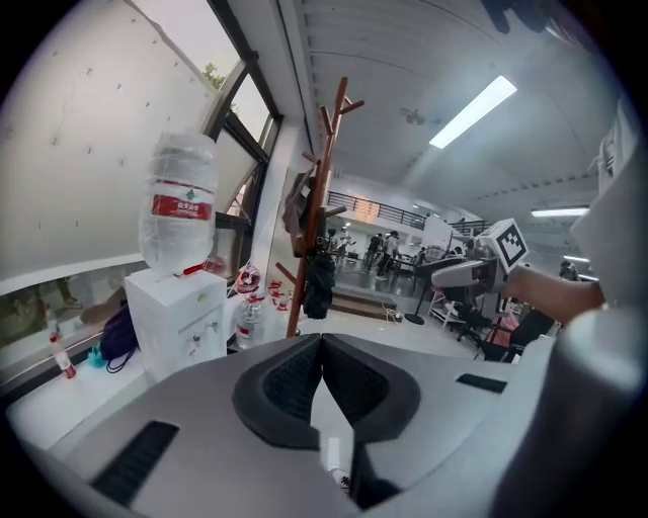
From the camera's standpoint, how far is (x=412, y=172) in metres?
2.617

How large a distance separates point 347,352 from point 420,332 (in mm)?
2845

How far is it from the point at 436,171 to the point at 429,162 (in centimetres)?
33.0

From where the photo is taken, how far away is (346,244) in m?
4.016

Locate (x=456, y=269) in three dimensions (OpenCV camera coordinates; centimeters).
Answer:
(20.6, 1.6, 18.9)

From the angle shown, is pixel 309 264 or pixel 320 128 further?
pixel 320 128

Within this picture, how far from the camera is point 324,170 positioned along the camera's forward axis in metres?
0.428

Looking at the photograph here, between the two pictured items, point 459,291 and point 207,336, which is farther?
point 207,336

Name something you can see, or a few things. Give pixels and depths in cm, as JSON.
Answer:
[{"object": "umbrella", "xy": [318, 284], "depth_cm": 42.2}, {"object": "stand", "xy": [316, 203], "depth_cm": 44.2}]

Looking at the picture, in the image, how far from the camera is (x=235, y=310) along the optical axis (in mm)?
1152

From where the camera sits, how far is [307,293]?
451mm

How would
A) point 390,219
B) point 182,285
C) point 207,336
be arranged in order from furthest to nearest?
1. point 390,219
2. point 207,336
3. point 182,285

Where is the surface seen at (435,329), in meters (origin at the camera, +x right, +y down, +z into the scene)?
(2.093, 1.289, 2.266)

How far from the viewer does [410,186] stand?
10.435 ft

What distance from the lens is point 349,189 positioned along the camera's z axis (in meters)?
4.018

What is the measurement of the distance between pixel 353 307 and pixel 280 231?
175.0cm

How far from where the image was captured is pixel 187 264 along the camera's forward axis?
409 millimetres

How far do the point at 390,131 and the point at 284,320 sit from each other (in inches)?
109.53
